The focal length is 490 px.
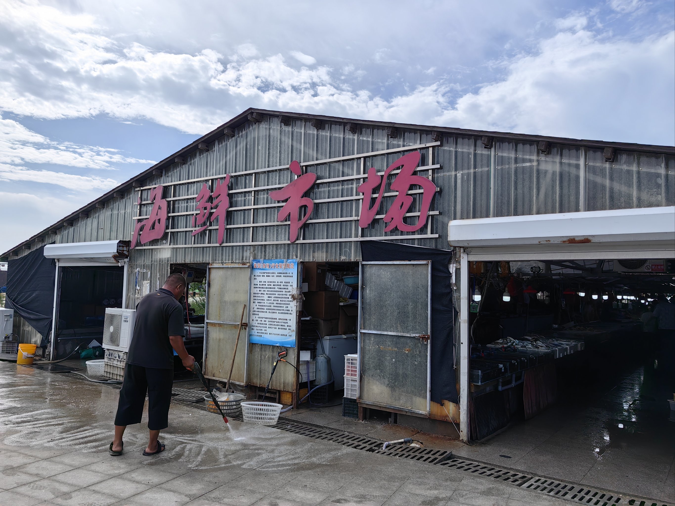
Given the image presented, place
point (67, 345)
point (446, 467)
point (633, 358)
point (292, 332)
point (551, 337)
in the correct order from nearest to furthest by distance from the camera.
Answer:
point (446, 467)
point (292, 332)
point (551, 337)
point (67, 345)
point (633, 358)

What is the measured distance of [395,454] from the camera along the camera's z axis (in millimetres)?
6176

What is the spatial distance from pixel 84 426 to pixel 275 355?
3.18 m

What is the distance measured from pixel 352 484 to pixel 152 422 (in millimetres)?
2426

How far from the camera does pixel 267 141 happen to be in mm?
9539

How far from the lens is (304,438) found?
680cm

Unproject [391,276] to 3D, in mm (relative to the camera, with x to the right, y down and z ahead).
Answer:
(836, 361, 7500)

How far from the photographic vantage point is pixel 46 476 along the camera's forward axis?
506 centimetres

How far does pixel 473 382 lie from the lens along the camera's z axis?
6754 millimetres

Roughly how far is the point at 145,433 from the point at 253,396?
270 cm

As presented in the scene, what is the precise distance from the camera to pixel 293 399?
8.53 metres

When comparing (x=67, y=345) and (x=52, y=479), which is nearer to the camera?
(x=52, y=479)

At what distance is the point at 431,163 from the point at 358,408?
4.03m

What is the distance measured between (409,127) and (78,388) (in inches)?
328

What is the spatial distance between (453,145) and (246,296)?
4768mm

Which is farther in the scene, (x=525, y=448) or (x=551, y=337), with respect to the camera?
(x=551, y=337)

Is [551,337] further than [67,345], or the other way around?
[67,345]

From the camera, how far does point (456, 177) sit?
704 centimetres

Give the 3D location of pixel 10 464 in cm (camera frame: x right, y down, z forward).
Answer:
(-362, 234, 537)

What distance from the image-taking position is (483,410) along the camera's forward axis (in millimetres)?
7340

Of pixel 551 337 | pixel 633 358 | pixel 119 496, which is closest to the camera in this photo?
pixel 119 496

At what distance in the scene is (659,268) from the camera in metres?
8.19

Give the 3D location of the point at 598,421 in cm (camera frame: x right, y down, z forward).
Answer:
(454, 293, 843)
